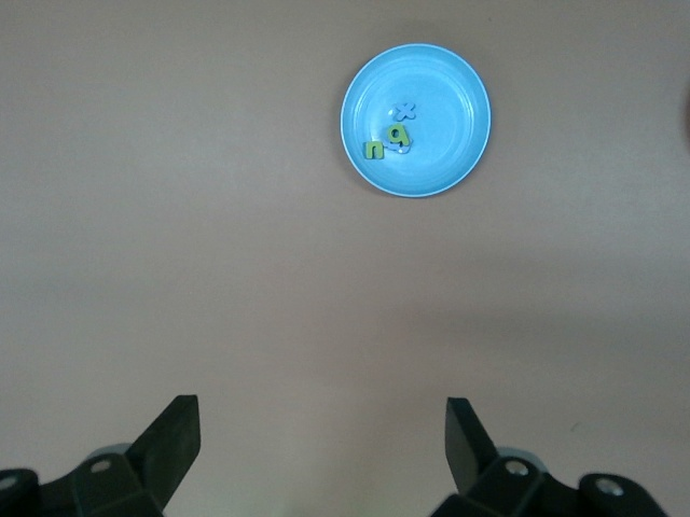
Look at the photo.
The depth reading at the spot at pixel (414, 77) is 56.7 cm.
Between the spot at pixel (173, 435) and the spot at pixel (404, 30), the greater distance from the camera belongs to the spot at pixel (404, 30).
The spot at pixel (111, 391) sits 66.5 cm from the camera.
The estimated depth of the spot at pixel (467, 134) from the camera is 57.0 cm.
